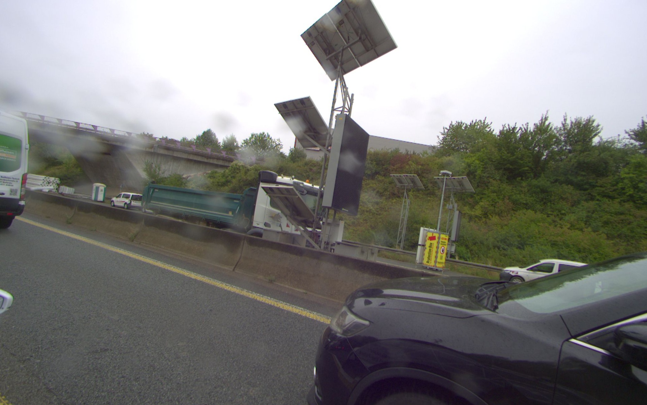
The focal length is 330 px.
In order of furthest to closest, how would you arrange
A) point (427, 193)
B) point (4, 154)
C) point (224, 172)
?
point (224, 172) → point (427, 193) → point (4, 154)

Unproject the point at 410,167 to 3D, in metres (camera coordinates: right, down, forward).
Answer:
(9.73, -4.77, 37.77)

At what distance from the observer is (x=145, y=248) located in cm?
849

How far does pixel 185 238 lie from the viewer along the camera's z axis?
8471mm

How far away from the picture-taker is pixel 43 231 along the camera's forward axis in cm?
845

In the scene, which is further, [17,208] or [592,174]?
[592,174]

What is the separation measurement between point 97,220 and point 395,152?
120 ft

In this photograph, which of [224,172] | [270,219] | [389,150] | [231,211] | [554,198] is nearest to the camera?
[270,219]

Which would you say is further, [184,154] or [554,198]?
[184,154]

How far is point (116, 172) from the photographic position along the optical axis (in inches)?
2099

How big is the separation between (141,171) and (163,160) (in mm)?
3591

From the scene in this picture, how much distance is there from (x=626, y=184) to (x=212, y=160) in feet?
156

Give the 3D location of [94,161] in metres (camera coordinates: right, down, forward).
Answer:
(-38.45, -7.98, 55.51)

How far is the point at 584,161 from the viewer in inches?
1147

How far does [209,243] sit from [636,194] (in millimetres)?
32452

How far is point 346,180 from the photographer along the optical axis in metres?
7.69

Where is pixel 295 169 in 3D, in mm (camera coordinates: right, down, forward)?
(-3957, -5422, 45125)

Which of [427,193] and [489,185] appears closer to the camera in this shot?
[489,185]

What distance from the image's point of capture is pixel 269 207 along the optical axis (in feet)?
38.0

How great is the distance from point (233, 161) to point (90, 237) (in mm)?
42421

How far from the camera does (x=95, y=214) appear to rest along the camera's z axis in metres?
10.9

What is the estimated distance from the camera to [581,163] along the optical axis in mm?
29108

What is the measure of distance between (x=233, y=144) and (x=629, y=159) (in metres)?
60.9
